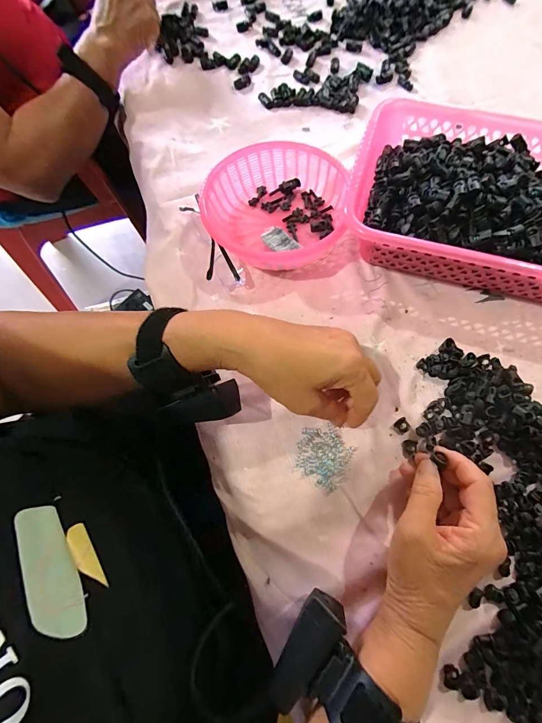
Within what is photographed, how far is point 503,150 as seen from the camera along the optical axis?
1.206 feet

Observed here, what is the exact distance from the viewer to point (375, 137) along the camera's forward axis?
38.2 centimetres

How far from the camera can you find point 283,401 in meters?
0.264

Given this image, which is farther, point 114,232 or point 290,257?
point 114,232

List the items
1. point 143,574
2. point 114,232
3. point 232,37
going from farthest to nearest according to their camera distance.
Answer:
point 114,232
point 232,37
point 143,574

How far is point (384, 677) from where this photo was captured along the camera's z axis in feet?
0.681

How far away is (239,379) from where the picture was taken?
355mm

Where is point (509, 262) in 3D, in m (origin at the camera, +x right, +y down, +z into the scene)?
(0.225, -0.091, 0.293)

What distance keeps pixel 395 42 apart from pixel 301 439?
2.177 ft

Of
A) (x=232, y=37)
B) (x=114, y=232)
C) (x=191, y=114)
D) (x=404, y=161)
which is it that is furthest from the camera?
(x=114, y=232)

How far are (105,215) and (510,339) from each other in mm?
739

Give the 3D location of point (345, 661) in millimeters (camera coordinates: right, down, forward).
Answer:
(54, 209, 230)

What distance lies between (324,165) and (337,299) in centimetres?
17.0

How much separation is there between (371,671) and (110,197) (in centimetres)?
77.9

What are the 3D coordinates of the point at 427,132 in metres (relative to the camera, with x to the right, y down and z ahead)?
(0.197, -0.280, 0.401)

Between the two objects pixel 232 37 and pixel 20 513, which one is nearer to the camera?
pixel 20 513

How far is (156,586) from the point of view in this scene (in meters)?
0.316

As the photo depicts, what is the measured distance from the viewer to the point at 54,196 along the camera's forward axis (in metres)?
0.544

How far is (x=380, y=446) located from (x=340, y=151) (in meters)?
0.409

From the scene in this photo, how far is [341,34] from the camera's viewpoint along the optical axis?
1.855ft

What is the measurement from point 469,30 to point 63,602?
0.916 metres

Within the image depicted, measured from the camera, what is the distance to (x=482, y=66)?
51.7 centimetres

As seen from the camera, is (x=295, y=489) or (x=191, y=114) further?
(x=191, y=114)
